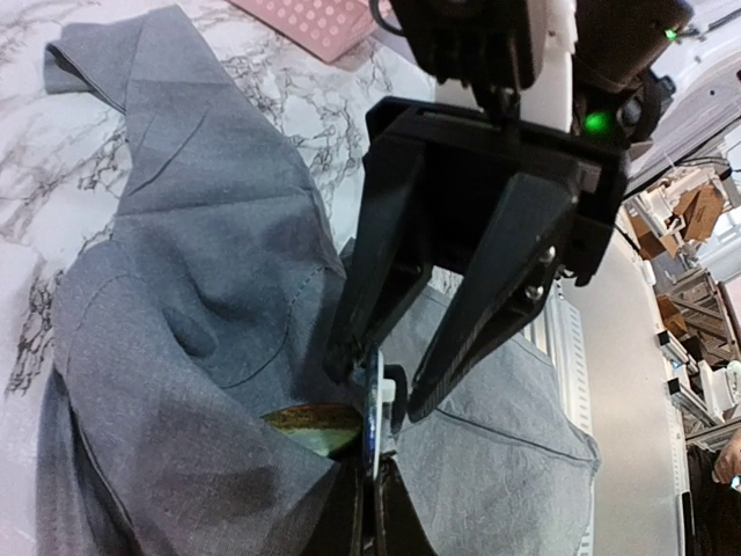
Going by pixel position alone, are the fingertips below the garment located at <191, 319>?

Yes.

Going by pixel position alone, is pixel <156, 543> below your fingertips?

Yes.

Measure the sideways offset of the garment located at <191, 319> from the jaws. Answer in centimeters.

8.5 centimetres left to line up with the garment located at <191, 319>.

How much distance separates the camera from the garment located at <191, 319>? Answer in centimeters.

17.6 centimetres, roughly.

